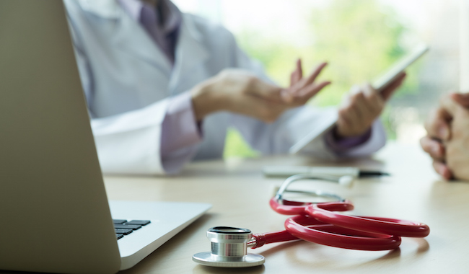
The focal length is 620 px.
Operator: How long is the white tablet seen at column 376, row 86 please? Report lengths in centimeters.
Robot: ~24.8 cm
Operator: How long is the stethoscope chest piece seen at column 229, row 249 in actual size? Report lengths in centimeters.
Robot: ~4.4 cm
Operator: What's the camera depth reading for the red stethoscope seen at column 309, row 228? Report lengths in centimeters.
Robot: ~41.2 cm
Operator: how far between the white tablet seen at column 376, row 86 and the stethoscope chest piece seen at column 229, row 249
Report lengths in centimeters.
Robot: ~60.6 cm
